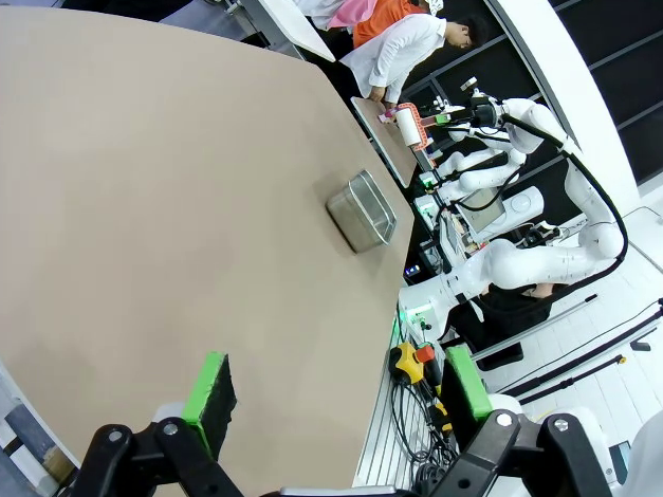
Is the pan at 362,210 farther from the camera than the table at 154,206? yes
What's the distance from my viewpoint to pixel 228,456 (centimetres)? 25.1 centimetres
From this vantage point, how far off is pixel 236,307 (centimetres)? 34.3 centimetres
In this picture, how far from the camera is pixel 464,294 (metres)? 1.082 metres
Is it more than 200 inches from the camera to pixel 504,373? no
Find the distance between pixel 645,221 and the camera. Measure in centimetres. 338.0 centimetres
